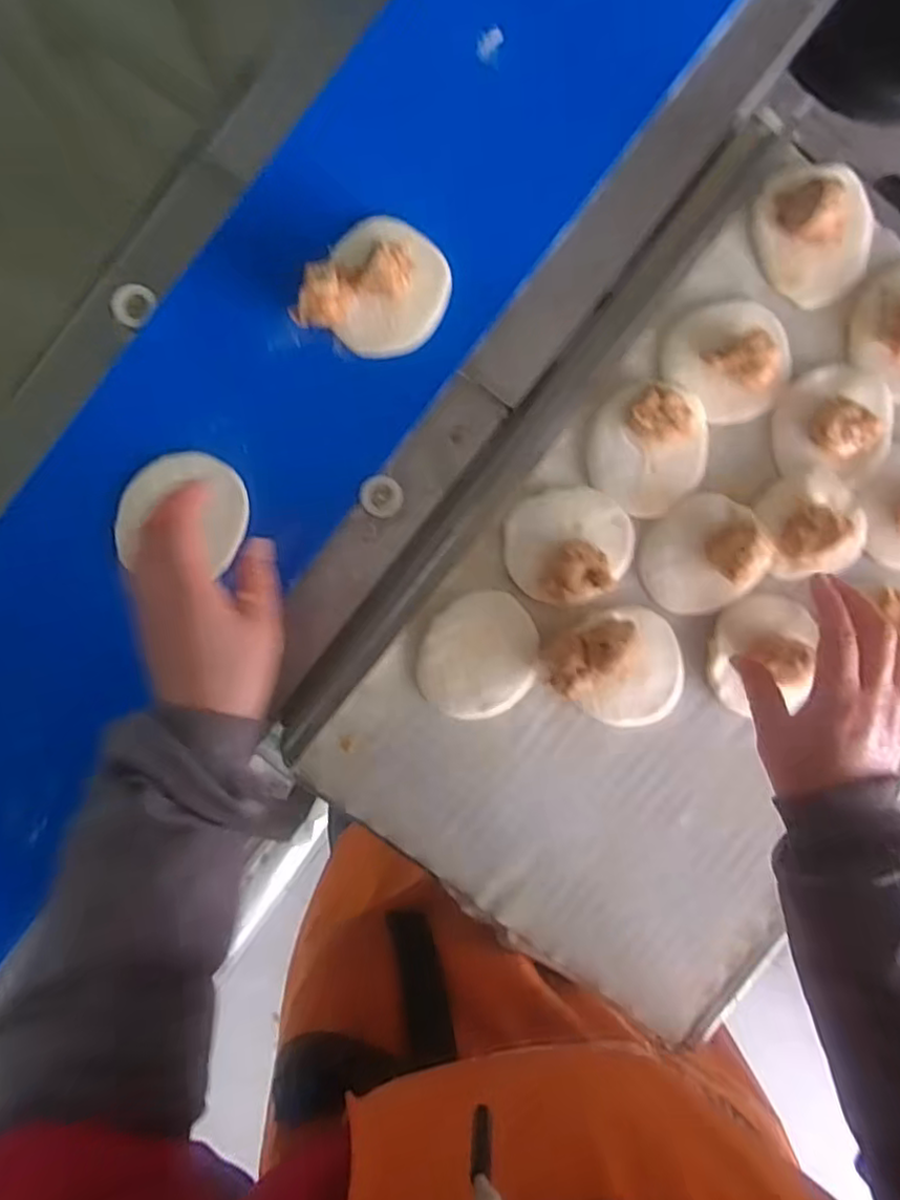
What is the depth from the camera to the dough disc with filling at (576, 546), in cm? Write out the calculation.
Edge pixels: (502, 542), (635, 542)
Actual size across the view ≈ 9.7 cm
Size in the image = 635 - 502 = 133 px
Focal length ≈ 680 px
Distance from the camera = focal length * actual size / size in the image = 680 * 9.7 / 133 = 49.6 cm
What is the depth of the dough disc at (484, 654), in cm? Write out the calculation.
Edge pixels: (479, 590), (479, 720)
Actual size across the view ≈ 9.6 cm
Size in the image = 720 - 590 = 130 px
Distance from the camera = focal length * actual size / size in the image = 680 * 9.6 / 130 = 50.2 cm
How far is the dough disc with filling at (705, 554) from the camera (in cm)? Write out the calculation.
Edge pixels: (644, 590), (758, 519)
Actual size across the view ≈ 9.8 cm
Size in the image = sqrt((758 - 644)^2 + (590 - 519)^2) = 134 px
Distance from the camera = focal length * actual size / size in the image = 680 * 9.8 / 134 = 49.7 cm
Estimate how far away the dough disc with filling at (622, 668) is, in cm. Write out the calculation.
Edge pixels: (543, 669), (685, 669)
Actual size across the view ≈ 10.3 cm
Size in the image = 685 - 543 = 142 px
Distance from the camera = focal length * actual size / size in the image = 680 * 10.3 / 142 = 49.3 cm
